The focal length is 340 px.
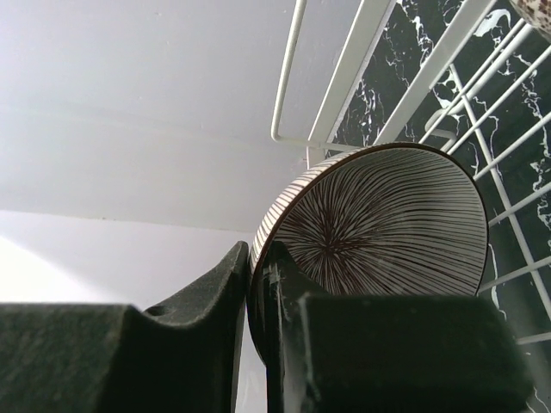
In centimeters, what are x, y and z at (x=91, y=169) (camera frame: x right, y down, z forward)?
(-40.6, -8.7, 74.1)

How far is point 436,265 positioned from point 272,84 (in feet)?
1.40

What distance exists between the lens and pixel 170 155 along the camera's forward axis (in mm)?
688

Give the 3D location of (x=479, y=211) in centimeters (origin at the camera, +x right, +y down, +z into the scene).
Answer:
(9.5, 0.1, 15.6)

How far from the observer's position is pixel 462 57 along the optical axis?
0.26 metres

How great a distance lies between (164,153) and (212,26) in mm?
307

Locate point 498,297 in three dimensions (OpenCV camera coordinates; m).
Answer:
(0.135, 0.053, 0.203)

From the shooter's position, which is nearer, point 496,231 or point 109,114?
point 496,231

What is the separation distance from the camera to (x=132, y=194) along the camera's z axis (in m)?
0.82

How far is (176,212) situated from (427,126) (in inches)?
28.24

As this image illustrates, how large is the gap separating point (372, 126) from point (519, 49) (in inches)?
8.71

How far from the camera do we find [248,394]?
0.81 m

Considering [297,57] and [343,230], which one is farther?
[297,57]

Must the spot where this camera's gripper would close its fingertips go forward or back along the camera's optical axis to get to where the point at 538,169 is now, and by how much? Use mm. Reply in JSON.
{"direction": "forward", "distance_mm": 36}

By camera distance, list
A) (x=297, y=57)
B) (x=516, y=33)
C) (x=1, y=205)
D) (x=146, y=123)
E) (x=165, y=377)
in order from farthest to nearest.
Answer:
(x=1, y=205), (x=146, y=123), (x=297, y=57), (x=516, y=33), (x=165, y=377)

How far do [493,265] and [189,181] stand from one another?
65.5 cm

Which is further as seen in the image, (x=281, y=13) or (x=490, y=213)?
(x=281, y=13)

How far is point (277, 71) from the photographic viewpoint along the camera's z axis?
501 mm

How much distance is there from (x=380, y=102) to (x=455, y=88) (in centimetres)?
14.6

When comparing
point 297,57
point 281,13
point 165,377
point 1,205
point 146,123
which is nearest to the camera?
point 165,377

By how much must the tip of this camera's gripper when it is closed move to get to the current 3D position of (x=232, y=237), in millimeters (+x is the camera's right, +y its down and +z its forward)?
(-116, 62, 826)

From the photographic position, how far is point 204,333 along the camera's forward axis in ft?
0.20

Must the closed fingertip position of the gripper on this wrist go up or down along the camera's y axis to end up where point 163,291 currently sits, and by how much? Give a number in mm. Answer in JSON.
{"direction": "down", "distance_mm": 196}

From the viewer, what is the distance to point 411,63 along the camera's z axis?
340 mm

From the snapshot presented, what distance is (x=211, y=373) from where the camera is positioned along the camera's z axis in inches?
2.66

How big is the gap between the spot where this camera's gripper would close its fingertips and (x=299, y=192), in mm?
38

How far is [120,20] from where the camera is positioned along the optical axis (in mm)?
441
